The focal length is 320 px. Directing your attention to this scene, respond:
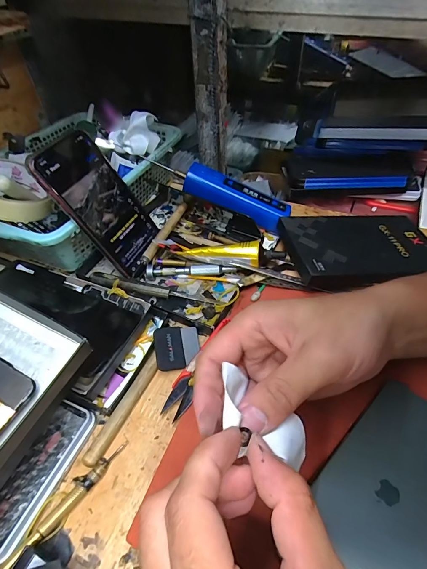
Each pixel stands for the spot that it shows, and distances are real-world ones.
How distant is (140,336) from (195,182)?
18.7cm

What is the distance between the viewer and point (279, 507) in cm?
13.8

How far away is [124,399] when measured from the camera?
0.259 m

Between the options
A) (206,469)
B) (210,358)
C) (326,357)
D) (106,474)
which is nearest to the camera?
(206,469)

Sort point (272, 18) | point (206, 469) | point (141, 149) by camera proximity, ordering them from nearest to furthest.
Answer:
1. point (206, 469)
2. point (272, 18)
3. point (141, 149)

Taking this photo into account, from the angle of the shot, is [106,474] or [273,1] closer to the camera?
[106,474]

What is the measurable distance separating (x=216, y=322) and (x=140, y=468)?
13.5 cm

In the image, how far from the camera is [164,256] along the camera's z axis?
1.189 feet

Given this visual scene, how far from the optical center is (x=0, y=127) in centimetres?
38.8

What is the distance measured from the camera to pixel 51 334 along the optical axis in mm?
217

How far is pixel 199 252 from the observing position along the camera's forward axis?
32.4cm

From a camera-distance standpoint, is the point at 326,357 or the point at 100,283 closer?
the point at 326,357

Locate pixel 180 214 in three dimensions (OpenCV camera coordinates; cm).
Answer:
(-4.0, -8.6, 38.9)

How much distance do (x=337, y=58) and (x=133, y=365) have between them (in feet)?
2.401

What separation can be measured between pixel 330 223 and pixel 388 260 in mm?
73

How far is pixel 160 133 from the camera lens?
44.8 cm

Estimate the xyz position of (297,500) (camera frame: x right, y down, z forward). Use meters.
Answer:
(0.037, 0.095, 0.139)

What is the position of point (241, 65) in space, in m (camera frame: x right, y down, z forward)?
(0.062, -0.493, 0.713)

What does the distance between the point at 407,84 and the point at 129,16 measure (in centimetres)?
45.7

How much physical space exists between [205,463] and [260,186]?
0.543 m

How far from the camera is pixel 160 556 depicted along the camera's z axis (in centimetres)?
12.0

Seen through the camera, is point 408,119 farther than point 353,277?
Yes

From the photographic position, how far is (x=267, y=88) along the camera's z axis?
748 millimetres
